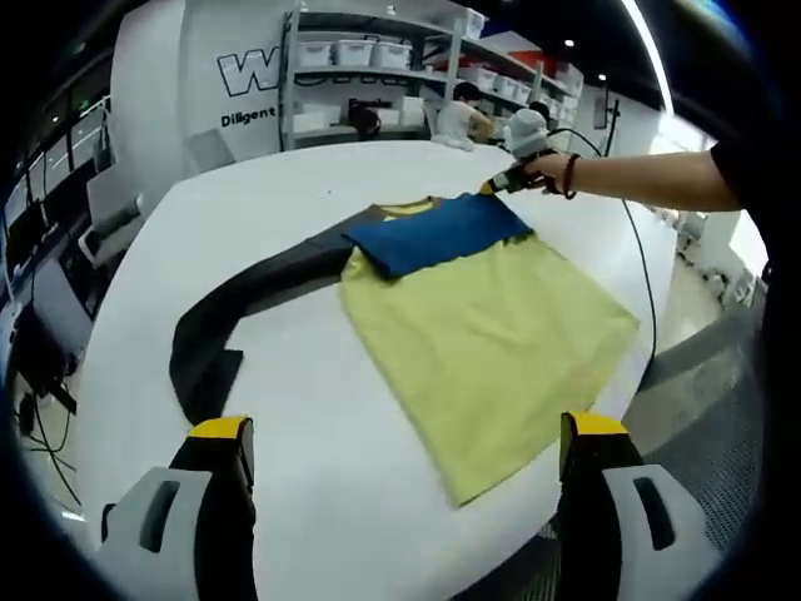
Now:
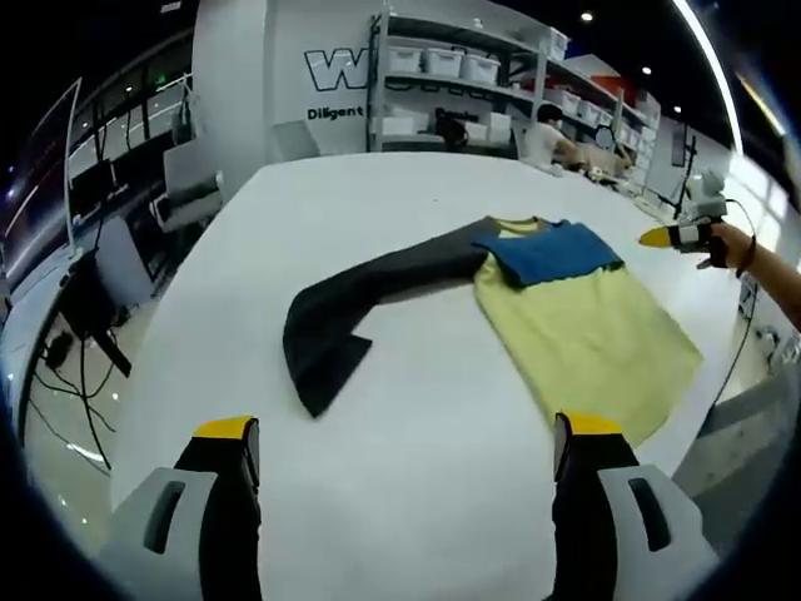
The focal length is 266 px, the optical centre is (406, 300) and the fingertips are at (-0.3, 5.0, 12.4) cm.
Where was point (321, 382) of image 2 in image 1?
[209, 401]
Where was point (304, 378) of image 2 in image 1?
[194, 399]
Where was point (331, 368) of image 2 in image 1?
[213, 386]
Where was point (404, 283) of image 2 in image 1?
[268, 290]
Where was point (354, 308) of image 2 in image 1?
[225, 321]
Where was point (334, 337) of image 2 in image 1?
[210, 353]
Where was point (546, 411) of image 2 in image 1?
[412, 415]
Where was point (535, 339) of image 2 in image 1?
[407, 335]
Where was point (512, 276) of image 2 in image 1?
[381, 267]
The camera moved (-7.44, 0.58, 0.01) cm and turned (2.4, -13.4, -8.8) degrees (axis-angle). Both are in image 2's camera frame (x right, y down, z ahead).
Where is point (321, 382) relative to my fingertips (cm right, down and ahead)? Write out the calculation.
Match in image 1: (209, 401)
Lens distortion: too large to triangulate
Estimated depth ≈ 19.3 cm
Right of the camera ≈ -6.6 cm
Down from the camera ≈ 6.4 cm
From the fingertips = (right, down, depth) - fingertips = (-6.6, 6.4, 19.3) - (-0.3, 5.0, 12.4) = (-6.3, 1.4, 6.9) cm
Between the fingers? no
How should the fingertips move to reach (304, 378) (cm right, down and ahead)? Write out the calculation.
Match in image 1: (194, 399)
Lens distortion: too large to triangulate
Estimated depth ≈ 18.6 cm
Right of the camera ≈ -7.7 cm
Down from the camera ≈ 5.9 cm
From the fingertips = (right, down, depth) - fingertips = (-7.7, 5.9, 18.6) - (-0.3, 5.0, 12.4) = (-7.4, 0.9, 6.2) cm
Between the fingers? no
